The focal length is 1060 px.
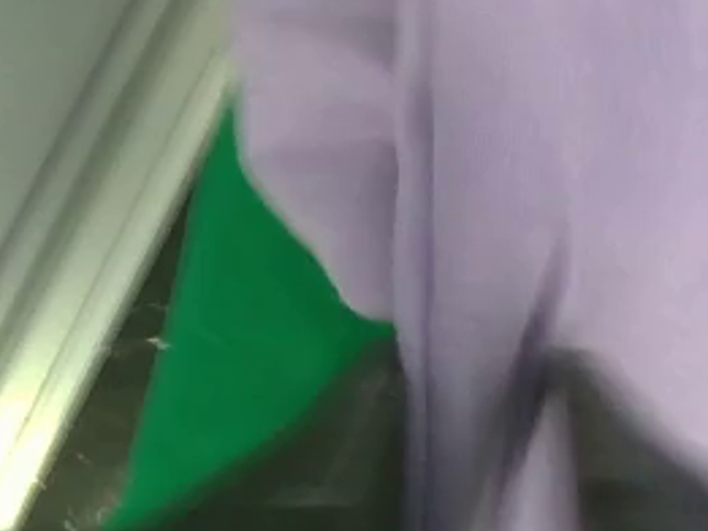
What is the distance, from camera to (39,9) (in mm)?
278

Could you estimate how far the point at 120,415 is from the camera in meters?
0.317

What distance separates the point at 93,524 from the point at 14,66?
130 mm

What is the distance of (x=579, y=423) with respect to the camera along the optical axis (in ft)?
0.378

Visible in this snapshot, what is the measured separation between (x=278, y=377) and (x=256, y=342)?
0.035 ft

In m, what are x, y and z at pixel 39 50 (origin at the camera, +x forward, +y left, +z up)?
(0.287, 0.081, 0.056)

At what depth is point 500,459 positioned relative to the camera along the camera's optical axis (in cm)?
13.3

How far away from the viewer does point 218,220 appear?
0.283 m

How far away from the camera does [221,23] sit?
33.3 cm

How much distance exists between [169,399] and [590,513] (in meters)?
0.198

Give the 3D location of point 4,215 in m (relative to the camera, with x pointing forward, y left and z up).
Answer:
(0.310, 0.097, 0.014)

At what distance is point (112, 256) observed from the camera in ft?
1.062

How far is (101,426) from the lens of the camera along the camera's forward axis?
31.7 cm

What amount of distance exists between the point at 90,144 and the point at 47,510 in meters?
0.107

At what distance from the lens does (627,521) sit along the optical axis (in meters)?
0.086

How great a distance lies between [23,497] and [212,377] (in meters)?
0.077

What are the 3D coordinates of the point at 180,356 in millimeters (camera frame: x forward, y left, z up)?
(281, 44, -23)
